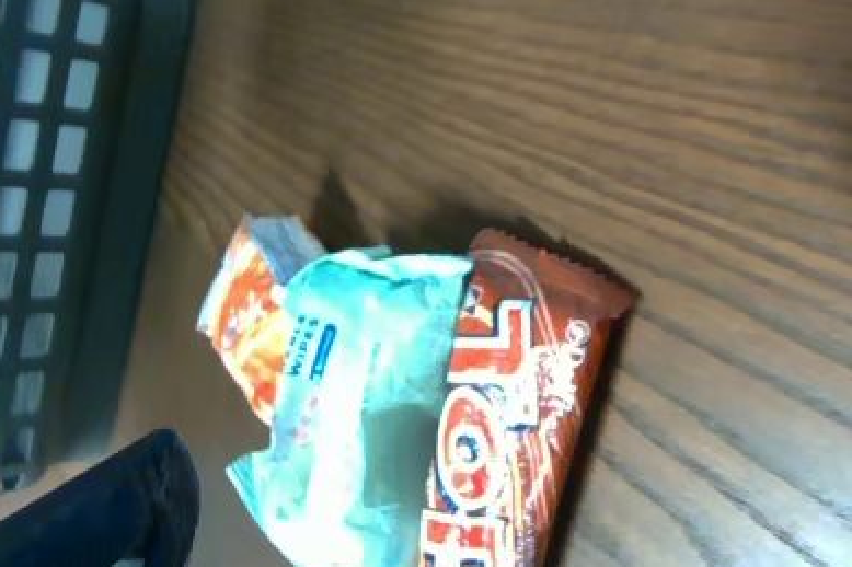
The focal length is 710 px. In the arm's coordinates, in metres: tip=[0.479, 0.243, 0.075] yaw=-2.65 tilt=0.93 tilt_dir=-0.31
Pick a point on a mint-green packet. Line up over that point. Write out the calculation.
Mint-green packet: at (331, 487)
Spot straight below the gripper: (790, 427)
Offset right in the picture ≈ -0.123 m
Offset up in the picture ≈ -0.025 m
Picture right, in the arm's axes = (cos(yaw), sin(yaw)) = (cos(-2.65), sin(-2.65)) = (-0.882, -0.472)
Picture up, in the arm's axes = (-sin(yaw), cos(yaw)) = (0.472, -0.882)
Move = offset right × picture right + offset up × picture up = -0.123 × (-0.882, -0.472) + (-0.025) × (0.472, -0.882) = (0.097, 0.080) m
Goal = tip + move = (0.479, 0.243) + (0.097, 0.080) = (0.576, 0.323) m
Distance to move = √(0.097² + 0.080²) = 0.126 m
Lined up before the move (within 0.02 m)? 0.126 ≥ 0.02, so no
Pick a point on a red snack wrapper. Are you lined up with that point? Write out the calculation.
Red snack wrapper: at (542, 311)
Spot straight below the gripper: (790, 427)
Offset right in the picture ≈ -0.057 m
Offset up in the picture ≈ 0.025 m
Picture right, in the arm's axes = (cos(yaw), sin(yaw)) = (cos(-2.65), sin(-2.65)) = (-0.882, -0.472)
Picture up, in the arm's axes = (-sin(yaw), cos(yaw)) = (0.472, -0.882)
Move = offset right × picture right + offset up × picture up = -0.057 × (-0.882, -0.472) + 0.025 × (0.472, -0.882) = (0.062, 0.005) m
Goal = tip + move = (0.479, 0.243) + (0.062, 0.005) = (0.541, 0.248) m
Distance to move = √(0.062² + 0.005²) = 0.062 m
Lined up (within 0.02 m)? 0.062 ≥ 0.02, so no
